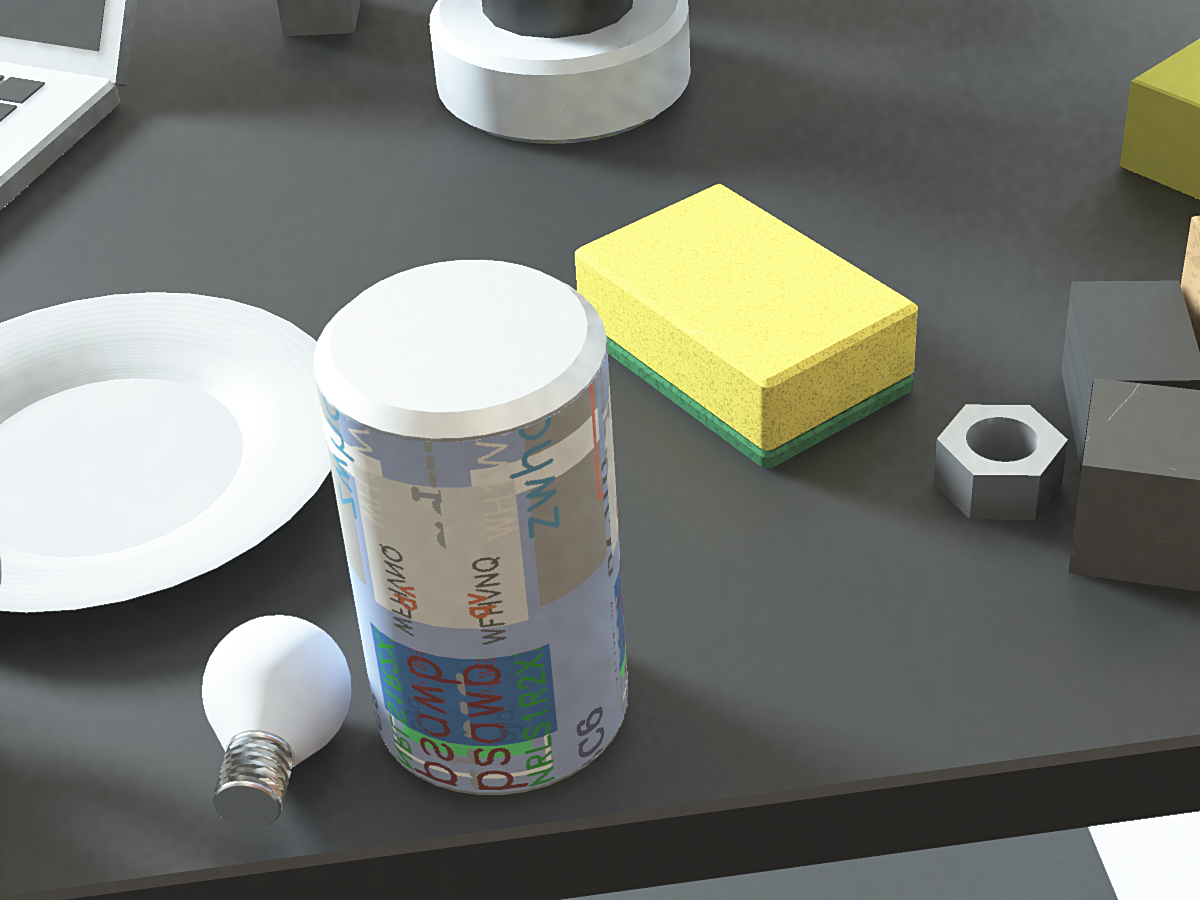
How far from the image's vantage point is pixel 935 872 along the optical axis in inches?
55.43

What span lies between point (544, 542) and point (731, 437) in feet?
0.531

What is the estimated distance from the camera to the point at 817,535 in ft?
1.871

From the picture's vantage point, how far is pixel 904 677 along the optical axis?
0.525m

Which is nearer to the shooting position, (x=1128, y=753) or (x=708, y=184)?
(x=1128, y=753)

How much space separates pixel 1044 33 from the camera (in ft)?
2.605

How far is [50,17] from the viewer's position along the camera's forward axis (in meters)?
0.786

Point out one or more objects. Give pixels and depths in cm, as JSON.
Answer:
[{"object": "nut", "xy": [1000, 462], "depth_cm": 56.5}, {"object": "can", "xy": [480, 520], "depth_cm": 43.9}]

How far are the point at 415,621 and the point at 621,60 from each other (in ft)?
1.071

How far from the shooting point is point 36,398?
63.3 centimetres

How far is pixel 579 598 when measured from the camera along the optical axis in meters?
0.467

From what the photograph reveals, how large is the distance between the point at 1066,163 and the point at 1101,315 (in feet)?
0.478

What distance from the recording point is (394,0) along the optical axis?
0.846 metres

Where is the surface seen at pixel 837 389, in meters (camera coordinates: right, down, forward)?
(0.071, -0.018, 0.594)

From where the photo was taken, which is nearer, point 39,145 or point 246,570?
point 246,570

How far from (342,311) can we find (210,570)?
144 mm

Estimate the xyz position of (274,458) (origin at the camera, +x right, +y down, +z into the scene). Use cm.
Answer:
(-9.7, 0.3, 59.4)

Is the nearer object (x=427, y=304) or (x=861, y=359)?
(x=427, y=304)
